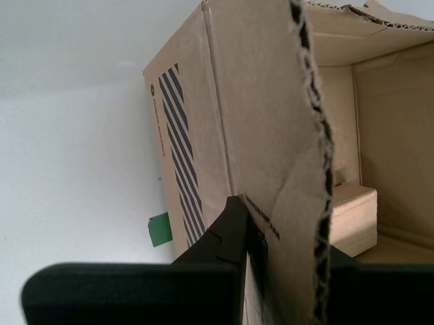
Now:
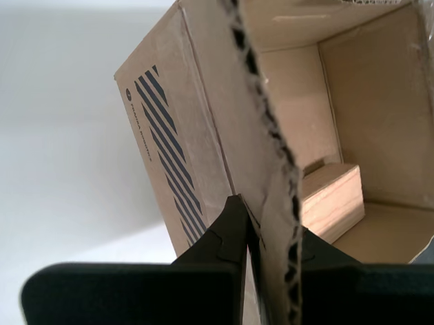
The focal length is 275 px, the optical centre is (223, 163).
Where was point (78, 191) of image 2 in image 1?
[98, 174]
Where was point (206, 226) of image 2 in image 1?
moved
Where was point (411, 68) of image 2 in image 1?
out of view
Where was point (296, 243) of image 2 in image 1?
on the gripper
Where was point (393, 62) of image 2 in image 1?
[424, 89]
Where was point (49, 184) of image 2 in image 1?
[74, 164]
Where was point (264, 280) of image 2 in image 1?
on the gripper
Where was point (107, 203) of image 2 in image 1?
[122, 189]
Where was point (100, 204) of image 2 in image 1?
[115, 189]
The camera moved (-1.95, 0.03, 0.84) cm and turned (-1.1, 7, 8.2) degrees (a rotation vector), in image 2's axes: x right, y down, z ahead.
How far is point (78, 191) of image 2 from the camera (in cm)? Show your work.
Same point in image 1: (98, 174)
Lens distortion: small
Corrected for the turn = (98, 174) rotated by (1.1, -7, -8.2) degrees = (58, 191)
Shift in x = 58 - 78 = -20 px
Pixels from centre = 58 - 223 = -165 px
Depth = (focal length * move right - pixels from centre * move ahead) / shift = (275 * (-1.95) - (-165) * 0.84) / (-20) = (-536.25 - (-138.6)) / (-20) = -397.65 / (-20) = 19.9 cm
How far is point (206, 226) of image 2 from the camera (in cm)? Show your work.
Same point in image 1: it moved, so can't triangulate
Depth by eye: about 14.7 cm
